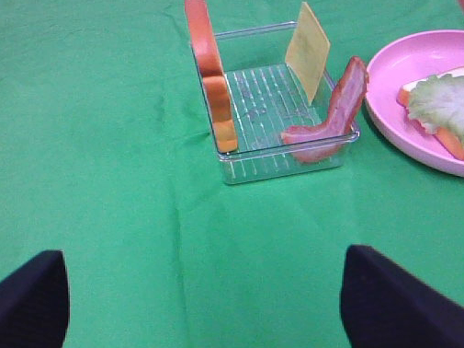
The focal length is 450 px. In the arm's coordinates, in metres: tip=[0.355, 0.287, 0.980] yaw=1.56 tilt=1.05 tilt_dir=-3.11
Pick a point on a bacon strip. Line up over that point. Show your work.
Bacon strip: at (348, 93)
Spot straight below the gripper: below the image
Error right in the image ≈ 0.128 m
Error up in the image ≈ 0.265 m
Image right, in the arm's axes = (cos(yaw), sin(yaw)) = (cos(1.56), sin(1.56)) = (0.011, 1.000)
Image up, in the arm's axes = (-sin(yaw), cos(yaw)) = (-1.000, 0.011)
Move = error right × image right + error up × image up = 0.128 × (0.011, 1.000) + 0.265 × (-1.000, 0.011) = (-0.264, 0.131) m
Target = tip + move = (0.355, 0.287) + (-0.264, 0.131) = (0.091, 0.418) m
Length of the move = √((-0.264)² + 0.131²) = 0.295 m
Lined up already (within 0.02 m)? 0.295 ≥ 0.02, so no
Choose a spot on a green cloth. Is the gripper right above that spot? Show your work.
Green cloth: at (62, 138)
Spot straight below the gripper: below the image
Error right in the image ≈ -0.168 m
Error up in the image ≈ 0.287 m
Image right, in the arm's axes = (cos(yaw), sin(yaw)) = (cos(1.56), sin(1.56)) = (0.011, 1.000)
Image up, in the arm's axes = (-sin(yaw), cos(yaw)) = (-1.000, 0.011)
Move = error right × image right + error up × image up = -0.168 × (0.011, 1.000) + 0.287 × (-1.000, 0.011) = (-0.289, -0.165) m
Target = tip + move = (0.355, 0.287) + (-0.289, -0.165) = (0.066, 0.122) m
Length of the move = √((-0.289)² + (-0.165)²) = 0.333 m
Lined up (within 0.02 m)? 0.333 ≥ 0.02, so no
